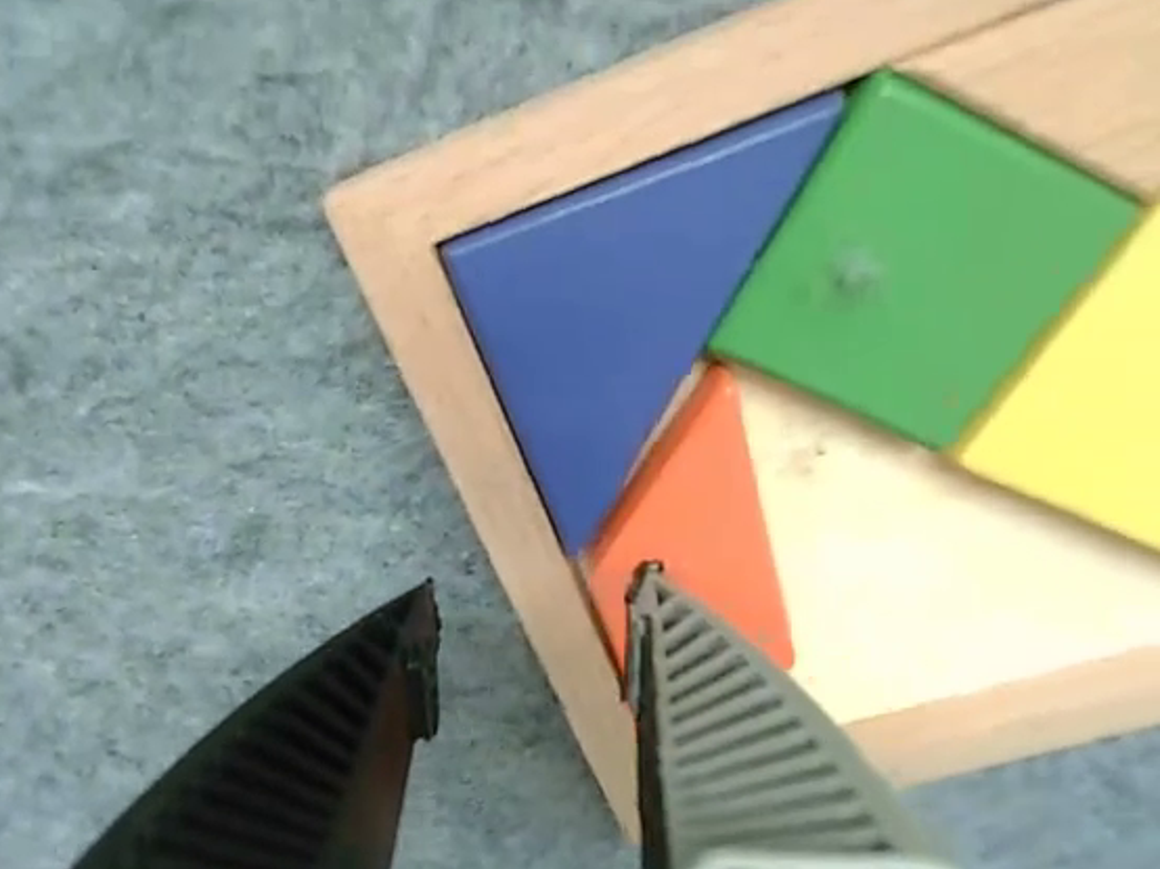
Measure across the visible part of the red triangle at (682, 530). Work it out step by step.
True span ≈ 2.3 cm
Edges: (590, 551), (760, 514)
Apparent span = √((760 − 590)² + (551 − 514)²) = 174 px
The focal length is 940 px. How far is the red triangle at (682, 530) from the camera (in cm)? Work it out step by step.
Distance from the camera = focal length × true span ÷ apparent span = 940 × 2.3 ÷ 174 = 12.4 cm
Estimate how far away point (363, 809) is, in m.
0.10
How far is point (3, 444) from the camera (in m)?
0.14
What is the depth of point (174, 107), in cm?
11.2
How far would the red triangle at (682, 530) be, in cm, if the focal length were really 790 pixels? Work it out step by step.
Distance from the camera = focal length × true span ÷ apparent span = 790 × 2.3 ÷ 174 = 10.4 cm
